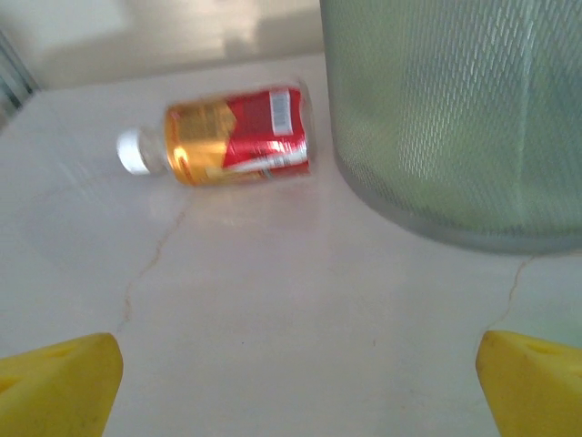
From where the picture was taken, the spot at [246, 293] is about 20 centimeters away.
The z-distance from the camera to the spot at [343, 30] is 17 centimeters.
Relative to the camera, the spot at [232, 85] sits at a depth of 37 centimeters.
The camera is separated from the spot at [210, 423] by 16 centimeters.
